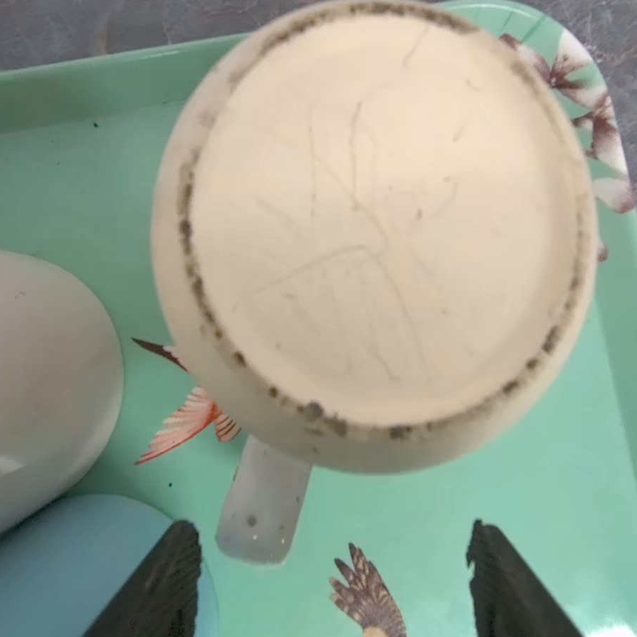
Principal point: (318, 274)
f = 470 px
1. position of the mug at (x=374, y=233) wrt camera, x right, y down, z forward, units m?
(0.006, -0.006, 0.076)
